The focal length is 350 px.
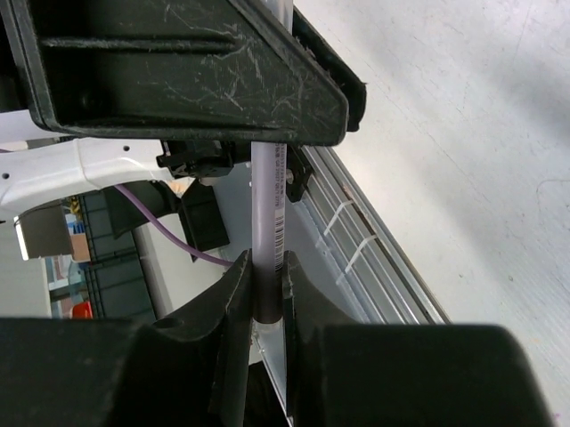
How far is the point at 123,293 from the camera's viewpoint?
7.505 feet

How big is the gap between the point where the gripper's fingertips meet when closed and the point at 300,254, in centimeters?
34.5

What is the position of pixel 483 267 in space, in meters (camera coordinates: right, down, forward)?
(0.135, 0.033, 0.236)

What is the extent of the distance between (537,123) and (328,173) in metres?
0.217

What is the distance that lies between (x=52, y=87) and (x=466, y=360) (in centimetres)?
11.1

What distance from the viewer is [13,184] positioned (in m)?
0.353

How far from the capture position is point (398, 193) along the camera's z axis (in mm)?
291

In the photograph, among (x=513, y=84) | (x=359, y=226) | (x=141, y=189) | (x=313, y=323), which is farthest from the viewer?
(x=141, y=189)

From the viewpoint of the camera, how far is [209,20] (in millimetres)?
88

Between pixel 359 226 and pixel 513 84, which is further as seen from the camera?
pixel 359 226

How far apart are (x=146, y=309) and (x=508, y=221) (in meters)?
2.391

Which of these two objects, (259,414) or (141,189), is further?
(141,189)

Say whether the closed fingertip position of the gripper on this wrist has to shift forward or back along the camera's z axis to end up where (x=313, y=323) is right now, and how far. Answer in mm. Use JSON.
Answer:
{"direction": "back", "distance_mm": 74}

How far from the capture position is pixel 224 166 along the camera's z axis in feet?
1.382

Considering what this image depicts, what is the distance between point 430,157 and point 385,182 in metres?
0.055

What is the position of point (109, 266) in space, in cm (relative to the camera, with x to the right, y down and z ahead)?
(-118.2, 32.1, 232.8)

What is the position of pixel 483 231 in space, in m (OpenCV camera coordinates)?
(0.131, 0.009, 0.229)

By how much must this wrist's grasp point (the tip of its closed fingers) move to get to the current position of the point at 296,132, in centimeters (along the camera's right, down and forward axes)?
(0.9, -4.0, -5.6)

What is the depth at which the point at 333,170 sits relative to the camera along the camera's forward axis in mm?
372

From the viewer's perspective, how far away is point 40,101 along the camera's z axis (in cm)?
9.5

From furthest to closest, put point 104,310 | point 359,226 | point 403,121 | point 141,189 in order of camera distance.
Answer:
point 104,310, point 141,189, point 359,226, point 403,121

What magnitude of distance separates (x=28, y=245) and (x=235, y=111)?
0.931m

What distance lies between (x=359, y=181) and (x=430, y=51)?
0.132m

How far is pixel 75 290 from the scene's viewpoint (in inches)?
97.93

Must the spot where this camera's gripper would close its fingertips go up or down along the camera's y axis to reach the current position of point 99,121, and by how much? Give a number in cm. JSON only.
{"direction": "up", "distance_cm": 4.5}

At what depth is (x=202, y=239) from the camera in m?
0.797

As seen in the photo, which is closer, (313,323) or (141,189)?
(313,323)
